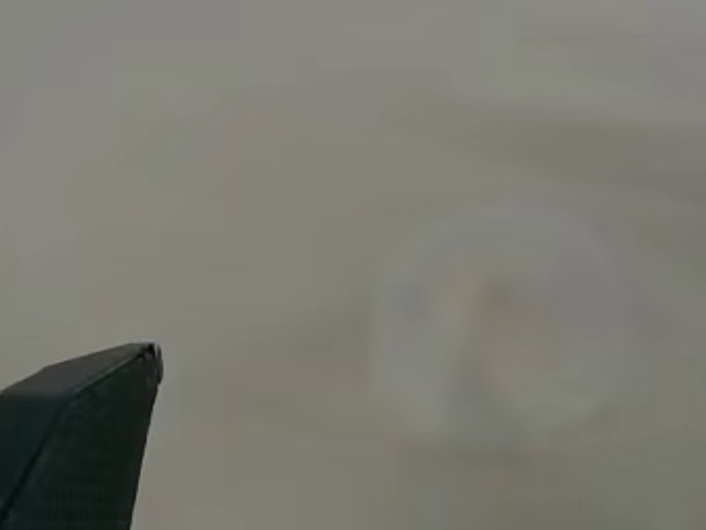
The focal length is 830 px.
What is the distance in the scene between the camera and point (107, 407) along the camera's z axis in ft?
0.269

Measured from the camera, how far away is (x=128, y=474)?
8.9 centimetres

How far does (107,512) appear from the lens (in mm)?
81

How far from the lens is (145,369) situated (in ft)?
0.312

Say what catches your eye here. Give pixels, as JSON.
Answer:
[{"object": "funnel", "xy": [503, 332]}]
